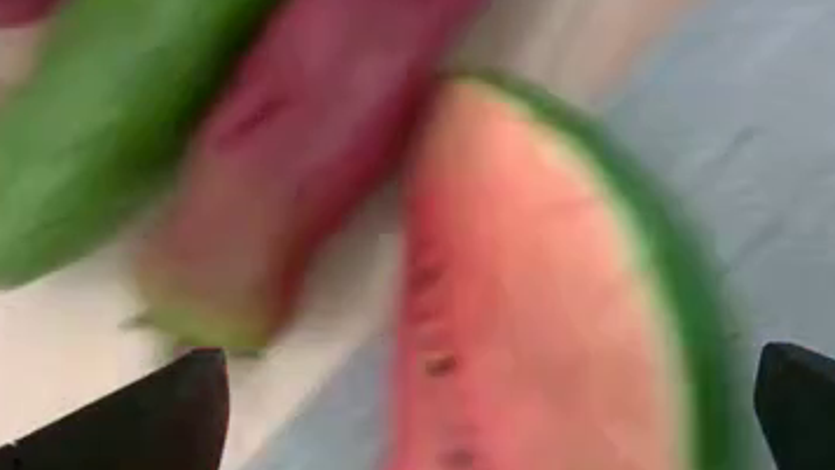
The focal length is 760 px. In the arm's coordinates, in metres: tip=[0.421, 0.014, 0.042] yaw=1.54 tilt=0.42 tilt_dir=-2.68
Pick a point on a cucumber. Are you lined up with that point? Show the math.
Cucumber: at (157, 57)
Spot straight below the gripper: (502, 370)
Offset right in the image: about -0.063 m
Offset up in the image: about 0.055 m
Image right, in the arm's axes = (cos(yaw), sin(yaw)) = (cos(1.54), sin(1.54)) = (0.031, 1.000)
Image up, in the arm's axes = (-sin(yaw), cos(yaw)) = (-1.000, 0.031)
Move = offset right * image right + offset up * image up = -0.063 * (0.031, 1.000) + 0.055 * (-1.000, 0.031) = (-0.057, -0.061) m
Goal = tip + move = (0.421, 0.014) + (-0.057, -0.061) = (0.364, -0.047) m
Length of the move = sqrt((-0.057)^2 + (-0.061)^2) = 0.083 m
Lined up (within 0.02 m)? 0.083 >= 0.02, so no
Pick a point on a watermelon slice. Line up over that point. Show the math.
Watermelon slice: at (557, 384)
Spot straight below the gripper: (502, 370)
Offset right in the image: about 0.009 m
Offset up in the image: about -0.002 m
Image right, in the arm's axes = (cos(yaw), sin(yaw)) = (cos(1.54), sin(1.54)) = (0.031, 1.000)
Image up, in the arm's axes = (-sin(yaw), cos(yaw)) = (-1.000, 0.031)
Move = offset right * image right + offset up * image up = 0.009 * (0.031, 1.000) + (-0.002) * (-1.000, 0.031) = (0.002, 0.009) m
Goal = tip + move = (0.421, 0.014) + (0.002, 0.009) = (0.423, 0.023) m
Length of the move = sqrt(0.002^2 + 0.009^2) = 0.009 m
Lined up to begin with (within 0.02 m)? 0.009 < 0.02, so yes
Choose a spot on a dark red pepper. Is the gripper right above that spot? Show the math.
Dark red pepper: at (347, 80)
Spot straight below the gripper: (502, 370)
Offset right in the image: about -0.026 m
Offset up in the image: about 0.048 m
Image right, in the arm's axes = (cos(yaw), sin(yaw)) = (cos(1.54), sin(1.54)) = (0.031, 1.000)
Image up, in the arm's axes = (-sin(yaw), cos(yaw)) = (-1.000, 0.031)
Move = offset right * image right + offset up * image up = -0.026 * (0.031, 1.000) + 0.048 * (-1.000, 0.031) = (-0.049, -0.025) m
Goal = tip + move = (0.421, 0.014) + (-0.049, -0.025) = (0.372, -0.011) m
Length of the move = sqrt((-0.049)^2 + (-0.025)^2) = 0.055 m
Lined up (within 0.02 m)? 0.055 >= 0.02, so no
